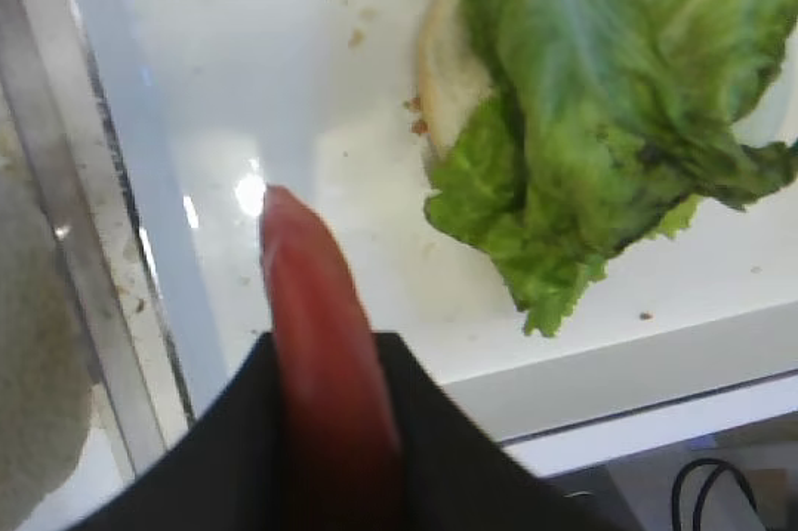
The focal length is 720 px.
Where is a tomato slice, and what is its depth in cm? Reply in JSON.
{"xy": [345, 462], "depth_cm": 8.8}
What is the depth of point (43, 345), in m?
0.178
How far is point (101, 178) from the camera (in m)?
0.210
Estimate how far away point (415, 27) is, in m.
0.205
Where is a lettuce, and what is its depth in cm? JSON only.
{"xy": [631, 18], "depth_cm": 17.9}
